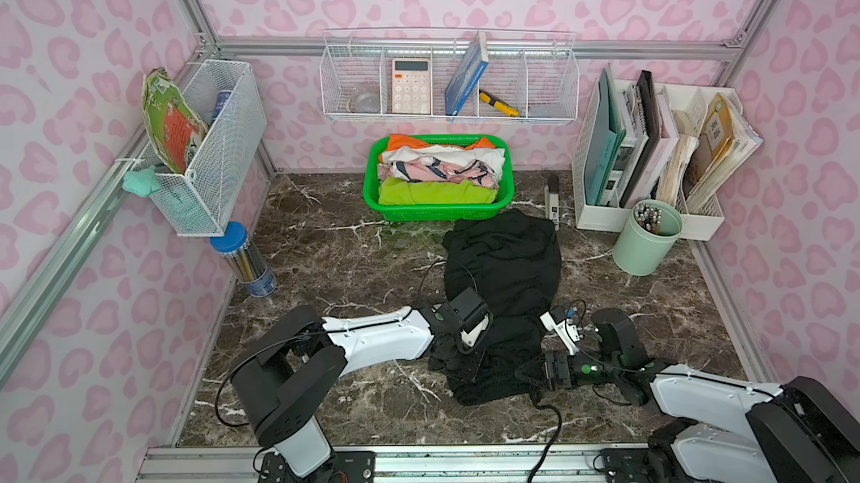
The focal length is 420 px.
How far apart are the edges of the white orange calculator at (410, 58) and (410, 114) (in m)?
0.128
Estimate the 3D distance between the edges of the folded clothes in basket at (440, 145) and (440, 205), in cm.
17.9
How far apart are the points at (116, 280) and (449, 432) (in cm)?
64.9
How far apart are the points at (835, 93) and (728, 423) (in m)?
0.637
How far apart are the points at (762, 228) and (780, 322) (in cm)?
20.3
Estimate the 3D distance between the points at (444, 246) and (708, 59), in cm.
77.8
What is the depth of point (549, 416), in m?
0.812
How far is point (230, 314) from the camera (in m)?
0.954
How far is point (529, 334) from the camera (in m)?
0.878
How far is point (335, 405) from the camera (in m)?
0.829
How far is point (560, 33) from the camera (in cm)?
97.2
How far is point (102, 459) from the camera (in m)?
0.691
